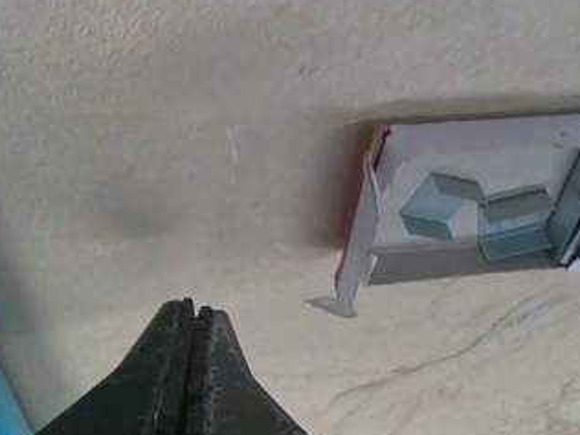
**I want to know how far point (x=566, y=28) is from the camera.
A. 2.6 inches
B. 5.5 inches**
B. 5.5 inches

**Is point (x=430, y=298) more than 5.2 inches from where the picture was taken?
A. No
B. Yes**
B. Yes

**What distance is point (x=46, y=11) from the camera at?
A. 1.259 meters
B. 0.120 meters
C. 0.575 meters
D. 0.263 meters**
B. 0.120 meters

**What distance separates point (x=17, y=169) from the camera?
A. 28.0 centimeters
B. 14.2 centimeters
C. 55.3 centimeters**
B. 14.2 centimeters

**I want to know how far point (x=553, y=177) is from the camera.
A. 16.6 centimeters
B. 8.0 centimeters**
A. 16.6 centimeters

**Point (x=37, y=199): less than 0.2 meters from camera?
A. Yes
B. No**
A. Yes

